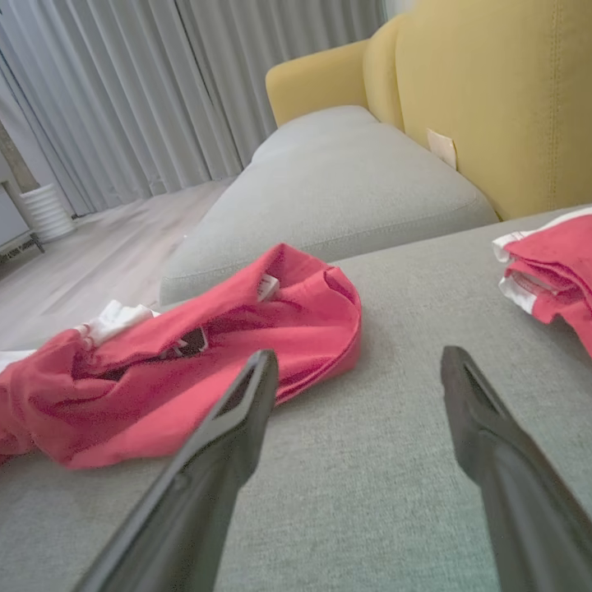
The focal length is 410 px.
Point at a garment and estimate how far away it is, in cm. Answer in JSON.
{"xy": [102, 400], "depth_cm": 21.9}
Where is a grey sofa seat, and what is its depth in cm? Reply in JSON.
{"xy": [343, 191], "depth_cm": 68.5}
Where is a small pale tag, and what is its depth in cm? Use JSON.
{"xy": [441, 145], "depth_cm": 91.5}
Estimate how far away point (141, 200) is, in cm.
352.3
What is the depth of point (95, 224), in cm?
312.7
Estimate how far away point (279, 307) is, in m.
0.287
